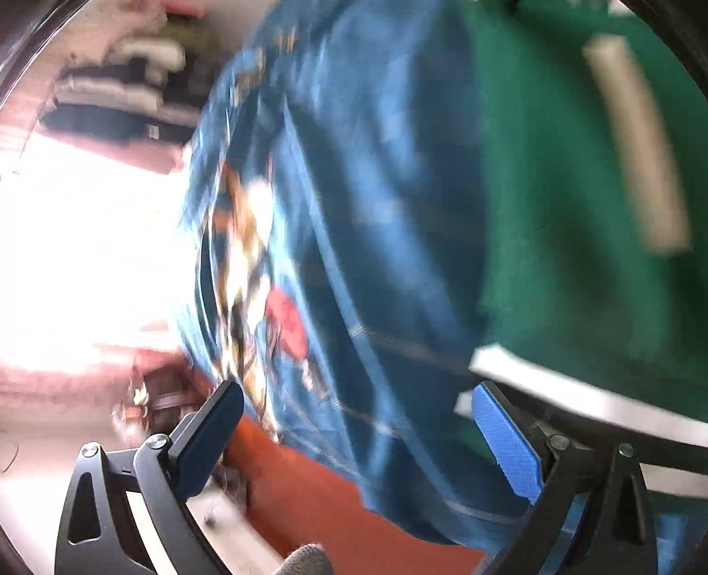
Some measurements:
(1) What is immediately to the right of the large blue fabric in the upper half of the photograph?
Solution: A green fabric
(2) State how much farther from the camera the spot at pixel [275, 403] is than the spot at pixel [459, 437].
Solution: 9.3 cm
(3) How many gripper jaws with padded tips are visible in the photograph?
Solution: Two jaws
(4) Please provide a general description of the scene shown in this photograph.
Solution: The photograph shows a blue fabric with a colourful printed design beside a green fabric with pale bands, viewed past the jaws of a gripper. The background is blurred and includes a very bright area, what appears to be a stack of folded clothing, and an orange-red surface below.
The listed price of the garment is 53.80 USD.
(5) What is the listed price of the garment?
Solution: The listed price of the garment is 53.80 USD.
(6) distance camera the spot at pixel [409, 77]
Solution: 15.6 cm
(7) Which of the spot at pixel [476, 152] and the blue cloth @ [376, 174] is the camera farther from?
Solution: the blue cloth @ [376, 174]
